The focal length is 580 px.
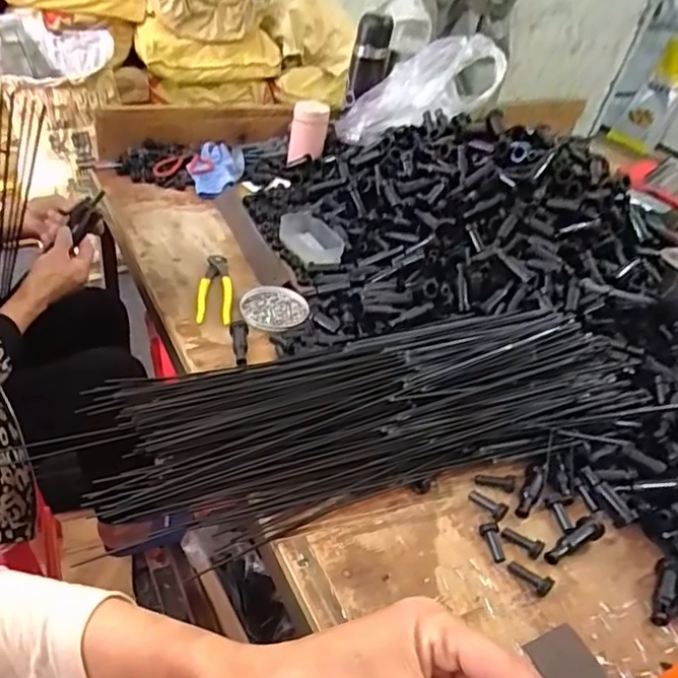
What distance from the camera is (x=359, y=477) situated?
57.0cm

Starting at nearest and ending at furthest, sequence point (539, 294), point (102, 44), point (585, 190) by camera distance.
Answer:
point (539, 294)
point (585, 190)
point (102, 44)

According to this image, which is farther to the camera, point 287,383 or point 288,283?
point 288,283

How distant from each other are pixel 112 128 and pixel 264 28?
1.105m

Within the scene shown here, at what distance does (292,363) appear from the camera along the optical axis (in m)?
0.687

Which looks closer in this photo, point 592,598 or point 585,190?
point 592,598

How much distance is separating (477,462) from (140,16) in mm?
1972

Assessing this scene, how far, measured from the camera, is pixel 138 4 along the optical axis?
201.1 cm

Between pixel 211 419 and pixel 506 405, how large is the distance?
0.304 meters

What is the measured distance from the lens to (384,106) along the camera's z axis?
3.851ft

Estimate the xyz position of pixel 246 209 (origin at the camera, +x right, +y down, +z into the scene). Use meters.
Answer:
(-0.167, -0.205, 1.051)

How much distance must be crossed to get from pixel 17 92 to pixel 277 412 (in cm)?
169.6

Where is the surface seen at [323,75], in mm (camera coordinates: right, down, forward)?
(-85, -828, 2203)

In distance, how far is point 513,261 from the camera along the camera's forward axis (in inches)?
34.37

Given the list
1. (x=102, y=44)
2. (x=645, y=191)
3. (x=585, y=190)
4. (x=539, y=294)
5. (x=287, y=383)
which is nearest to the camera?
(x=287, y=383)

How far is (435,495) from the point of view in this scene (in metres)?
0.593

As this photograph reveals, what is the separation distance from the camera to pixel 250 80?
2.136 m

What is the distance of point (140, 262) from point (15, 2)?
5.046 feet

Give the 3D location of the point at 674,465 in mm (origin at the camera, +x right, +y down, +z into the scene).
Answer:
(326, 136, 634)

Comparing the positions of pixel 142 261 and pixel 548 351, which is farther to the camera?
pixel 142 261

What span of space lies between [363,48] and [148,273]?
0.616 metres

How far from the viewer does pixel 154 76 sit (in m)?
2.063

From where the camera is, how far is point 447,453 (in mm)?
602
